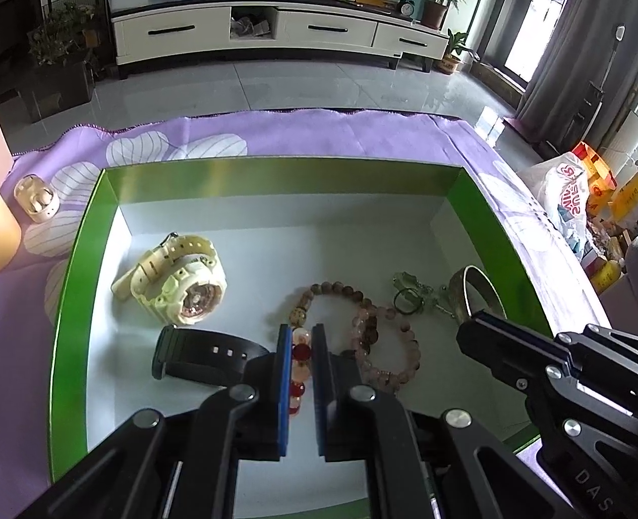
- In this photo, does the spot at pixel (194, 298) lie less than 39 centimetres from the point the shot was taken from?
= Yes
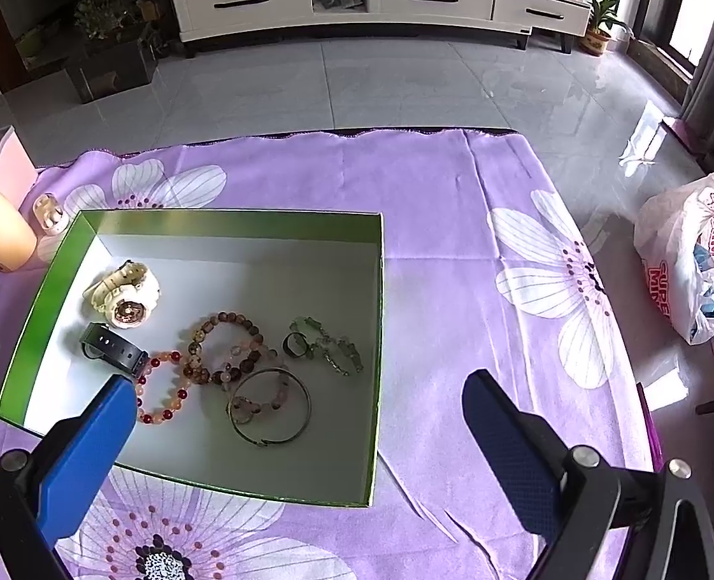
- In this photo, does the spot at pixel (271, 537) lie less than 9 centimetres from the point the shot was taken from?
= No
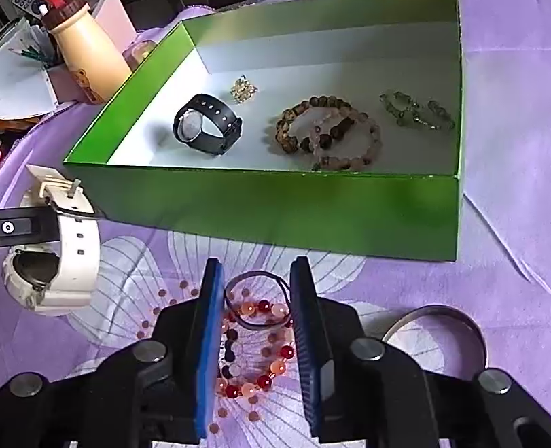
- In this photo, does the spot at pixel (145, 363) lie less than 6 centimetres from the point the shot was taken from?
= No
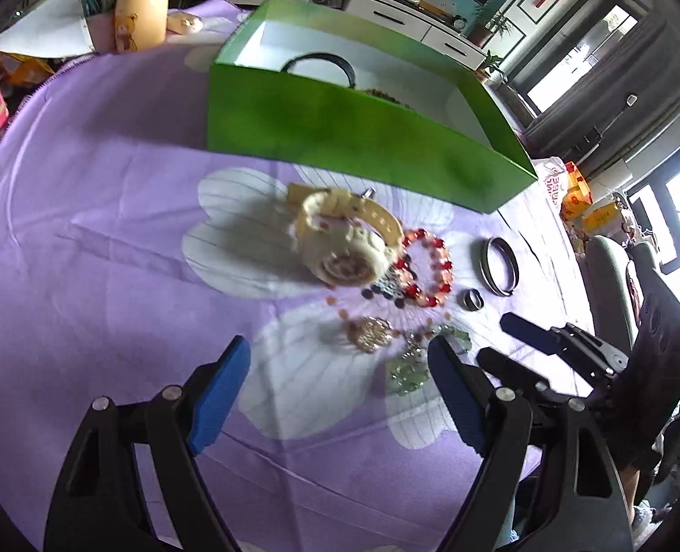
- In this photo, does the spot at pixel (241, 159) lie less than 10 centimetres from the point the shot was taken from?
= No
